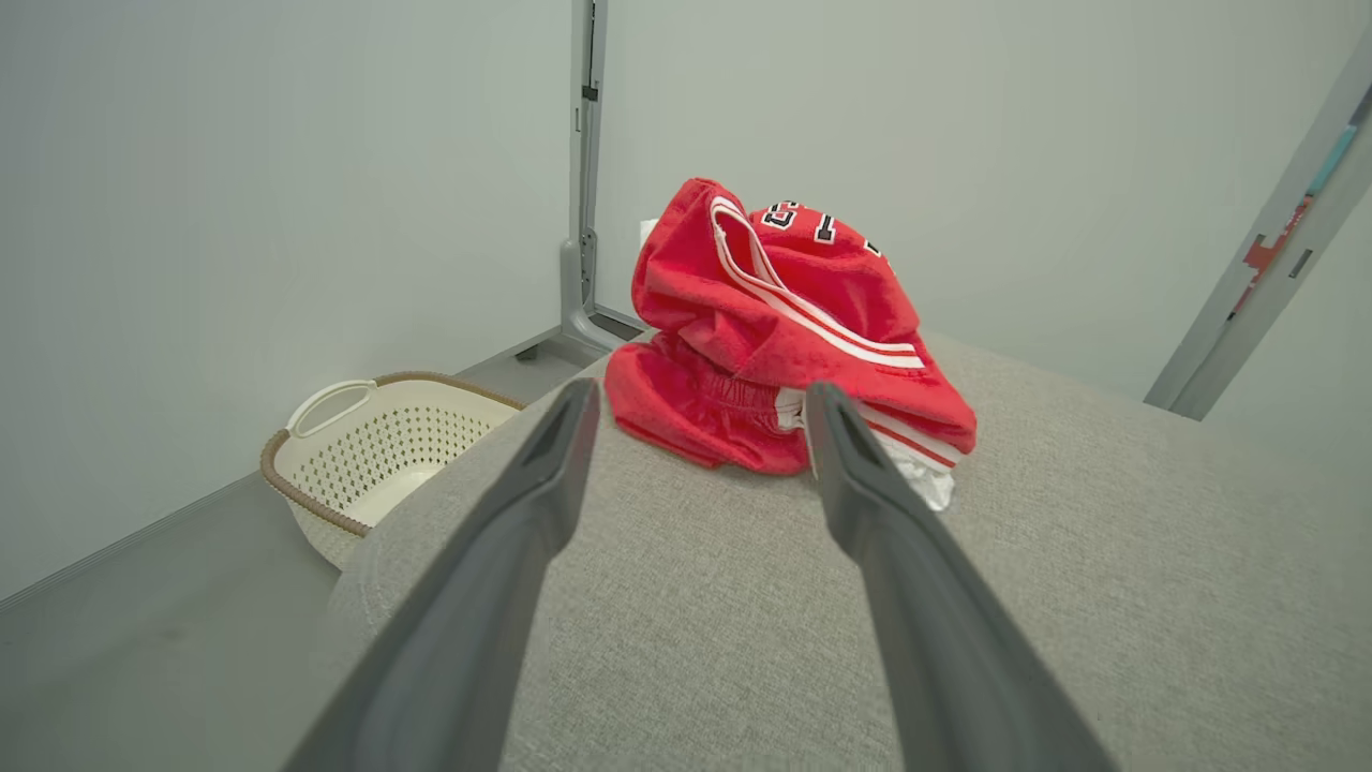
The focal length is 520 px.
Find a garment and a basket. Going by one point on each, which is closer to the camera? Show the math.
Garment: at (772, 332), depth ≈ 26.3 cm
Basket: at (375, 455), depth ≈ 67.5 cm
Comparison: 26.3 < 67.5
Closer: garment
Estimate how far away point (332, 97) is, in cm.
54.0
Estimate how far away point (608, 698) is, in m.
0.206
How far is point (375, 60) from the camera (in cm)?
56.6
